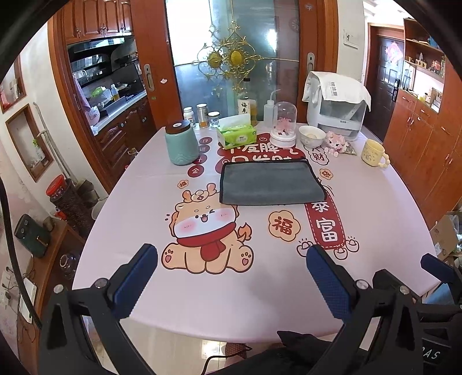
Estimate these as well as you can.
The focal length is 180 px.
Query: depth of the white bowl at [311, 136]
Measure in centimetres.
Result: 62.8
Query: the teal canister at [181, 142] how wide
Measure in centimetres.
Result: 10.5
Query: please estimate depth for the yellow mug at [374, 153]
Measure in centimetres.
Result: 51.4
